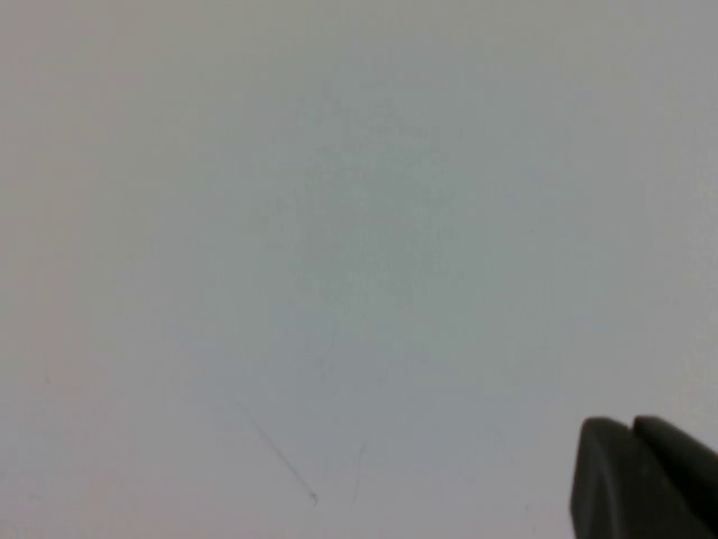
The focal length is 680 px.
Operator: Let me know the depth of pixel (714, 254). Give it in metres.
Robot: 0.334
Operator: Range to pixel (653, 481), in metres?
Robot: 0.090
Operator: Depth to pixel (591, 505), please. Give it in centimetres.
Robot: 10.5
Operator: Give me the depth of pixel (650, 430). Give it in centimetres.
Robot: 10.6
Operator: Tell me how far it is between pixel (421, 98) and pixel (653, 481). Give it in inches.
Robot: 10.8
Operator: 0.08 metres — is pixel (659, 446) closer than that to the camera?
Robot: no
